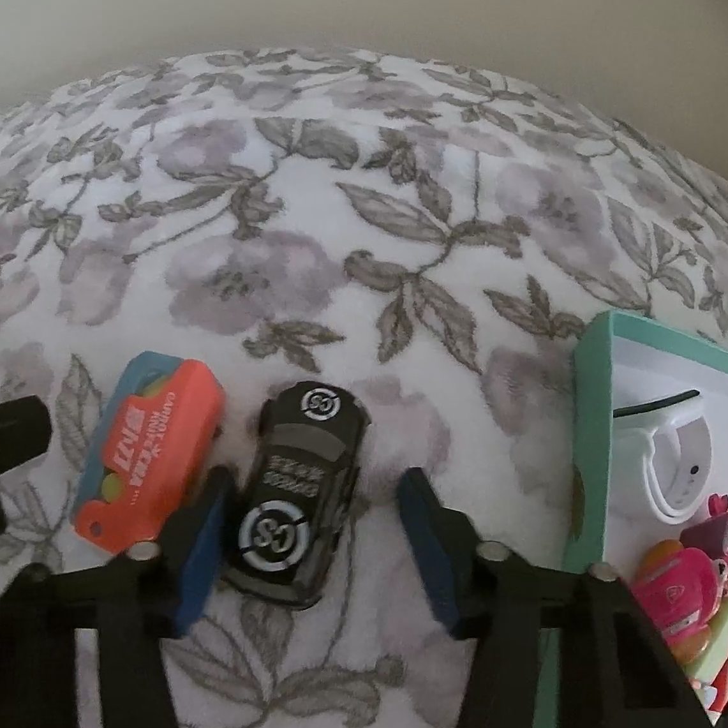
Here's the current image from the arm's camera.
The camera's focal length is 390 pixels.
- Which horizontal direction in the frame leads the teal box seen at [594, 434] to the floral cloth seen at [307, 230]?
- left
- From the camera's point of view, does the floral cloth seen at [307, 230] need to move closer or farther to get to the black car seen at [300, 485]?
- closer
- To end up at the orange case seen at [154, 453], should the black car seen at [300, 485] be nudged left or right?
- left
